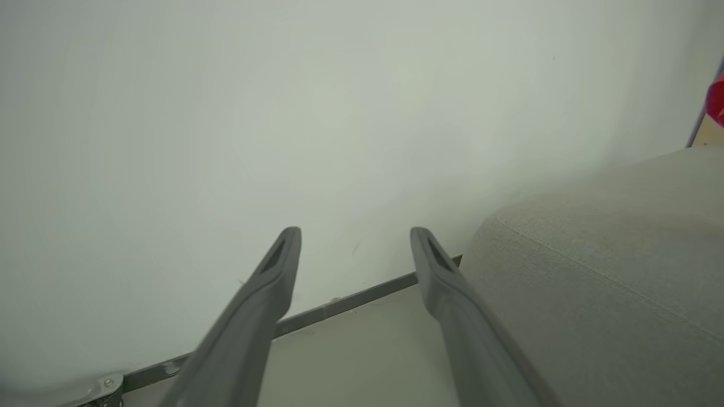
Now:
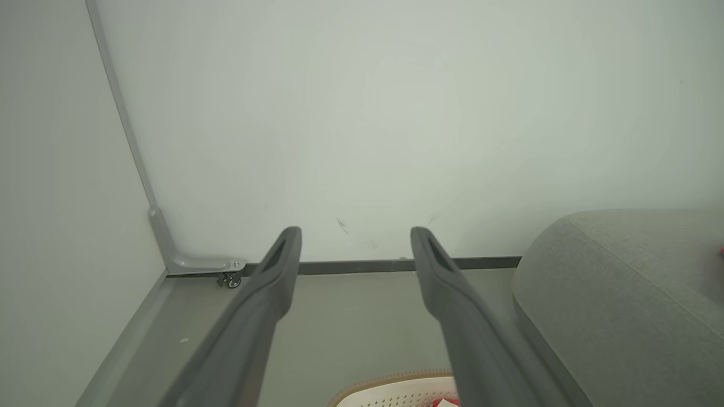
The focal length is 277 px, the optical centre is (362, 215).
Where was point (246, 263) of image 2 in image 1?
[125, 376]
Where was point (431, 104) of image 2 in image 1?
[318, 119]
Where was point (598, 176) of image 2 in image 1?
[503, 162]
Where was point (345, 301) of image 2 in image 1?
[275, 381]
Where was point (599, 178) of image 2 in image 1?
[505, 163]
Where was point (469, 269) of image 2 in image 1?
[408, 288]
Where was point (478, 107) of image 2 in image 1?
[373, 114]
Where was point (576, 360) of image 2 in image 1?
[551, 378]
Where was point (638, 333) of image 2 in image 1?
[612, 340]
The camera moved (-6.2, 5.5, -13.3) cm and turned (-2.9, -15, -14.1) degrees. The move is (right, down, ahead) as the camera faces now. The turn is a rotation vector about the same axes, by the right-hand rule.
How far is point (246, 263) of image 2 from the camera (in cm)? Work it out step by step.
In image 1: (125, 376)
Lens distortion: too large to triangulate
Depth ≈ 85.9 cm
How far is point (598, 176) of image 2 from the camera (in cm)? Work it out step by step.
In image 1: (503, 162)
Lens distortion: too large to triangulate
Depth ≈ 82.4 cm
